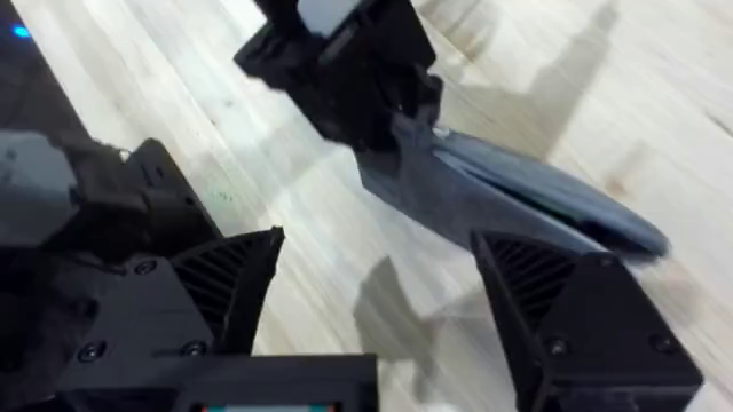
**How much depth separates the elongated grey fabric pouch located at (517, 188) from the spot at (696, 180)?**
approximately 0.050 meters

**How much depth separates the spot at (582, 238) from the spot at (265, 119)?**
approximately 0.176 meters

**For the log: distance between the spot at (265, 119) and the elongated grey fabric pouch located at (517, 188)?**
approximately 0.270 meters

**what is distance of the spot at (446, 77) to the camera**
approximately 0.379 meters

